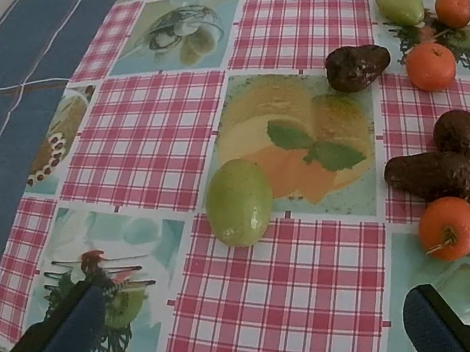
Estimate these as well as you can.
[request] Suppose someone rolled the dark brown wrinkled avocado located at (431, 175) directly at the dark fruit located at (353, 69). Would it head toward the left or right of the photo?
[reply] left
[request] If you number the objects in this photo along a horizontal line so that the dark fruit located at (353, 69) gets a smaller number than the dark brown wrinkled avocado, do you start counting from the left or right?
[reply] left
